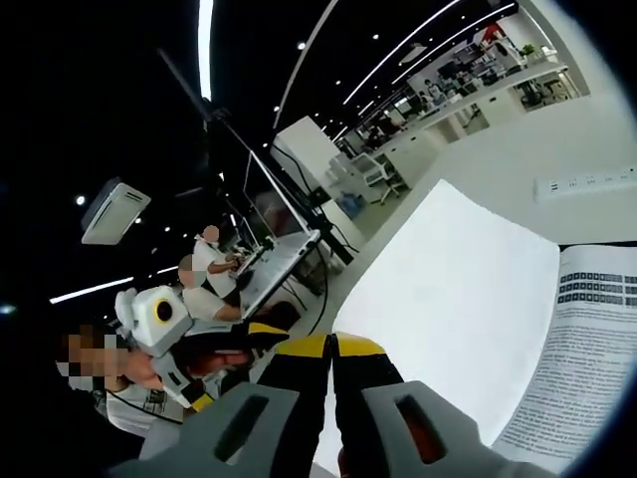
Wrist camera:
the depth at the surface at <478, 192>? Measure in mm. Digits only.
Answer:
359
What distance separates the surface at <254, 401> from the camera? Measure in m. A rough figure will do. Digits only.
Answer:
0.05
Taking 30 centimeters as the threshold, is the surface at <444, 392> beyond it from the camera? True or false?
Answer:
false
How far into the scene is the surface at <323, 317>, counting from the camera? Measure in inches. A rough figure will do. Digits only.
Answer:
17
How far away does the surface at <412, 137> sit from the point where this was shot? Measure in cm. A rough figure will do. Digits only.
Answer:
217
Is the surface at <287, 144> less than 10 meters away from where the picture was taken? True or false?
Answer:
true
